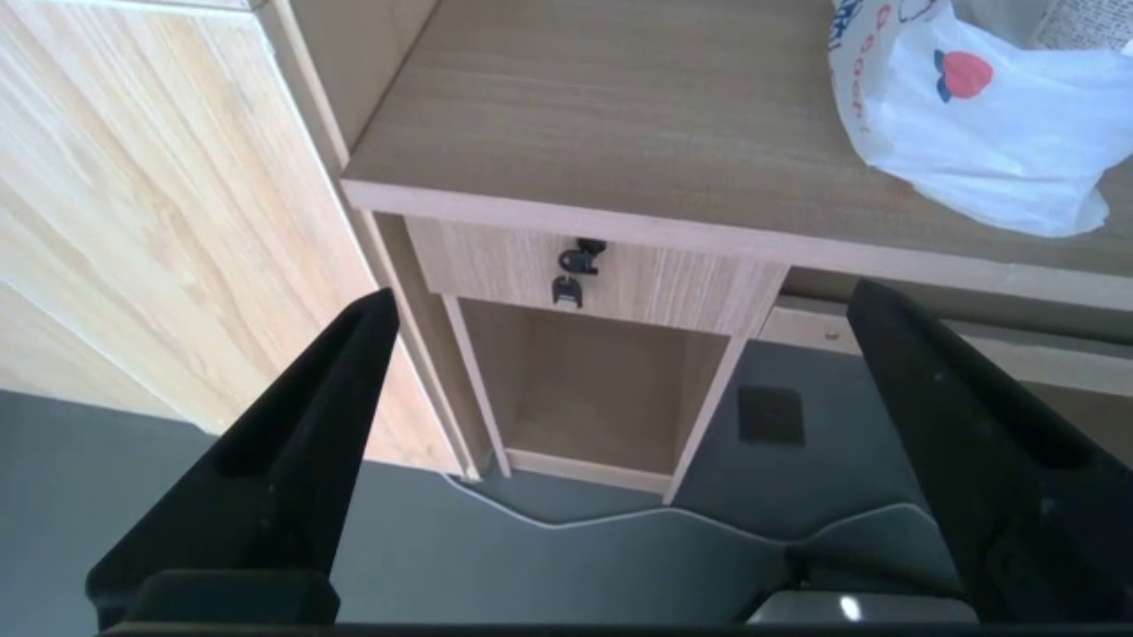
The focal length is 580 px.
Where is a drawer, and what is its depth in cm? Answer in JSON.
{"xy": [659, 285], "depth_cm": 42.7}
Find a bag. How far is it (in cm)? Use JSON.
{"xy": [994, 121], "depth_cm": 28.8}
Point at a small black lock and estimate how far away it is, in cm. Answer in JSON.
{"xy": [563, 285], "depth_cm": 41.3}
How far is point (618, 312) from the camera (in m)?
0.462
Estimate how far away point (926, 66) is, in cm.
28.8
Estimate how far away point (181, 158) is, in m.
0.393
